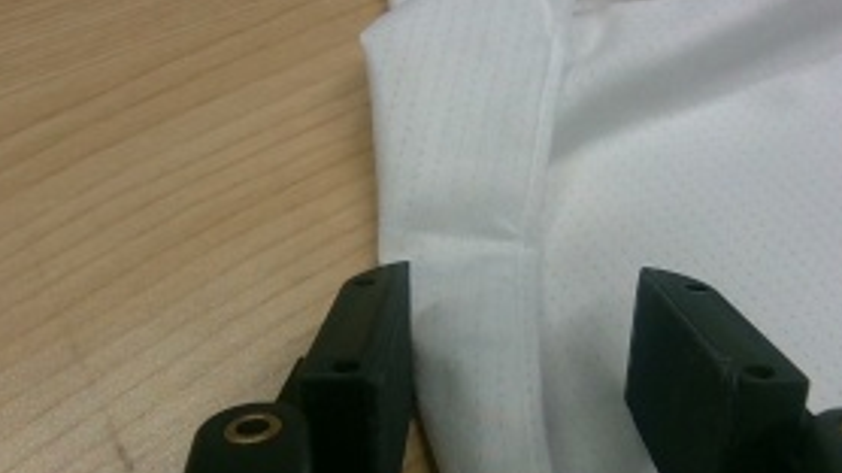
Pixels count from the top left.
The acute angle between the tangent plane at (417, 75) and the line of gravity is 76°.
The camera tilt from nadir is 35°.
